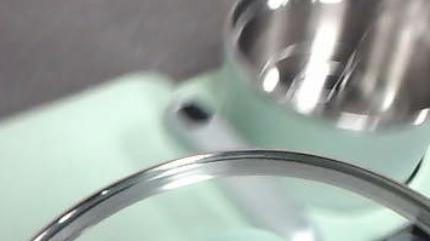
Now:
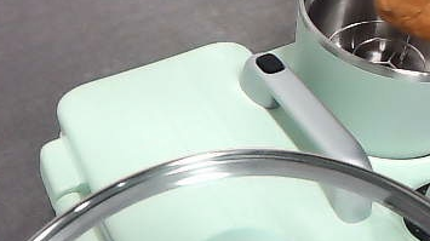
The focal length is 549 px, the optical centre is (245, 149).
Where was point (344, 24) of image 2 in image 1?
[278, 49]
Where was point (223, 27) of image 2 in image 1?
[141, 46]
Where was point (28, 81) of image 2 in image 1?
out of view
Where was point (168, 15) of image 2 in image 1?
[77, 32]
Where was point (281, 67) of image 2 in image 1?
[208, 114]
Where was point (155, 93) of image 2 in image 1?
[56, 146]
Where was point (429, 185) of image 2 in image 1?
out of view
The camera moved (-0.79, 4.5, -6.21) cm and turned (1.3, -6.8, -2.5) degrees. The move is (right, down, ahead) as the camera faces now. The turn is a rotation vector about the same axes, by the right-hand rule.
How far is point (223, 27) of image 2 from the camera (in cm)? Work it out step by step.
Same point in image 1: (141, 46)
Lens distortion: small
With the camera's turn undone = (141, 46) rotated by (-1.3, 6.8, 2.5) degrees = (212, 57)
Parallax in y = 57 - 27 = 30 px
Pixels from centre = 57 - 149 = -92 px
Depth = (focal length * move down - pixels from centre * move ahead) / parallax = (549 * 4.5 - (-92) * (-6.21)) / 30 = (2470.5 - 571.32) / 30 = 1899.18 / 30 = 63.3 cm
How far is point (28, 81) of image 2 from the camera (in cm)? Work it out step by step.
Same point in image 1: out of view, so can't triangulate
Depth ~ 56.1 cm
